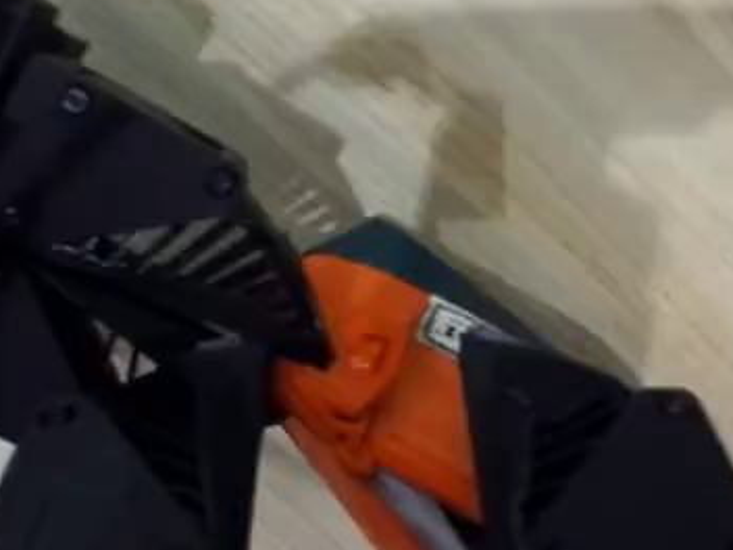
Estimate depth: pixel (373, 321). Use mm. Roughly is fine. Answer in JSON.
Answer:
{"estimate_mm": 226}
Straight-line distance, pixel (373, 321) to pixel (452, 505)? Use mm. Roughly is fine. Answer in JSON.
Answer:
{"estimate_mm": 57}
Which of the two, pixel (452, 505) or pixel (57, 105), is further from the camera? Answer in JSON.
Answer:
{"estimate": "pixel (452, 505)"}
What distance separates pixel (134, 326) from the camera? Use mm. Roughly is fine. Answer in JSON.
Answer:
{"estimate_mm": 186}
